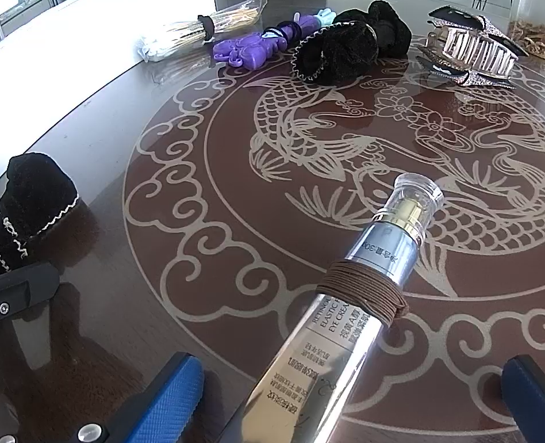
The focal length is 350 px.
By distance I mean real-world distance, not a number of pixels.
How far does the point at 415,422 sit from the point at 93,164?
0.238 metres

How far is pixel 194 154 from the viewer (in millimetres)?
202

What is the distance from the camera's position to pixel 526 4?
9.66 inches

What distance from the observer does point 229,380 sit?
0.370ft

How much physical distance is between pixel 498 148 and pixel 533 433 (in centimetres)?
15.8

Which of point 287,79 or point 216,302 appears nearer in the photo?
point 216,302

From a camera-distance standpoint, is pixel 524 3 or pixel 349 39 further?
pixel 524 3

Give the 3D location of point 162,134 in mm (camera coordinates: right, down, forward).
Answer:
(-75, -58, 226)

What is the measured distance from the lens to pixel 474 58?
0.647ft

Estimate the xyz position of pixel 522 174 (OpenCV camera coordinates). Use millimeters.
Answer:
(129, -28, 152)

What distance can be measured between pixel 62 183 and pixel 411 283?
0.617 ft

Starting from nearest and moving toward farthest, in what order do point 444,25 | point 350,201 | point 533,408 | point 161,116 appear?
point 533,408, point 350,201, point 444,25, point 161,116

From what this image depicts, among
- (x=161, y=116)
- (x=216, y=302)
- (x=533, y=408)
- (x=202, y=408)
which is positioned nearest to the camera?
(x=533, y=408)

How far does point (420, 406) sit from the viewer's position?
9.4 centimetres

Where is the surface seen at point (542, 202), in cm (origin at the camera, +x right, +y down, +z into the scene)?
(13.2, -1.3, 13.8)

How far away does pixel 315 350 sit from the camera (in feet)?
0.317

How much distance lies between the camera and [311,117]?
20.8 centimetres

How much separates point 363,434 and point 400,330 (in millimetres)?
39

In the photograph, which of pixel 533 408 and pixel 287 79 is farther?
pixel 287 79

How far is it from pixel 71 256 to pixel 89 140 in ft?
0.397

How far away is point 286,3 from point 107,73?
258 mm

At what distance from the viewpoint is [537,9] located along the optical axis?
23.6cm

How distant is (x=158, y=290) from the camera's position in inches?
5.64
